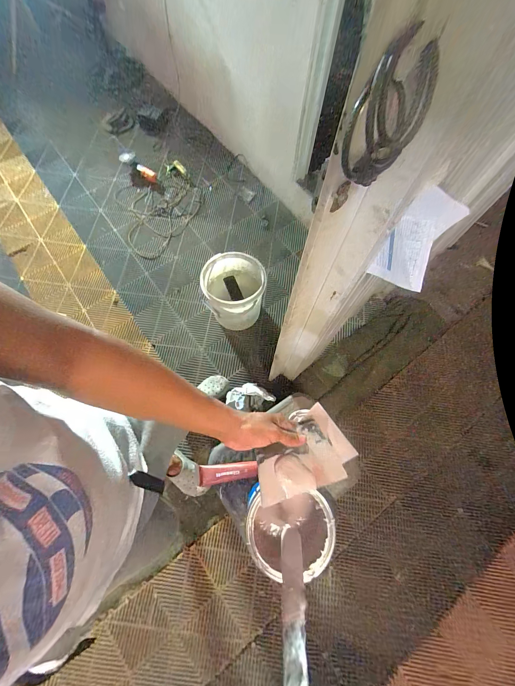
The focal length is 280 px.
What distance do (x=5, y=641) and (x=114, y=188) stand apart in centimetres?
208.4

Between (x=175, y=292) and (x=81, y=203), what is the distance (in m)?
0.942

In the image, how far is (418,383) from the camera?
4.695ft

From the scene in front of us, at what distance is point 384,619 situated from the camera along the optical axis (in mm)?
1084

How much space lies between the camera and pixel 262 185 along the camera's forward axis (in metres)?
1.873

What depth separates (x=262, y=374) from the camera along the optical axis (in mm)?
1393

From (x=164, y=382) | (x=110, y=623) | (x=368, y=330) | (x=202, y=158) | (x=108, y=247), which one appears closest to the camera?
(x=164, y=382)

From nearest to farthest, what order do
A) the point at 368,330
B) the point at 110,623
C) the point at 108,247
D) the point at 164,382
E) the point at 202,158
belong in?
the point at 164,382, the point at 110,623, the point at 368,330, the point at 108,247, the point at 202,158

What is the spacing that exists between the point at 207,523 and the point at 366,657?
762mm

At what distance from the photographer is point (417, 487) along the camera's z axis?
1251 mm

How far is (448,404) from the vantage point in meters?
1.373

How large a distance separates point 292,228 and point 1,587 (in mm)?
1863

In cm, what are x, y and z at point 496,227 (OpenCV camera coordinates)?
(127.4, -61.3, 146.7)

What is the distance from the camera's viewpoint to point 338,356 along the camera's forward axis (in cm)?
149.0

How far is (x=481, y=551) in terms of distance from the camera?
1.150m

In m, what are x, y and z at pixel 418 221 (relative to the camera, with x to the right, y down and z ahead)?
(0.236, -0.178, 0.404)

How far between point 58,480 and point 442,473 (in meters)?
1.505

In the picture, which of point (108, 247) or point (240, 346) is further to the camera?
point (108, 247)

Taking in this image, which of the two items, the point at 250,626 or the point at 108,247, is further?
the point at 108,247

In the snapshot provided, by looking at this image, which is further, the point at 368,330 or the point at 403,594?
the point at 368,330

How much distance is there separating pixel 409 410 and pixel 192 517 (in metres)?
1.155

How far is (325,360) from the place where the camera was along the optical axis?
1.455 m

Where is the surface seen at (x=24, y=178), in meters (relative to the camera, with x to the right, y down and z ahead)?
(-1.573, -1.108, 1.860)
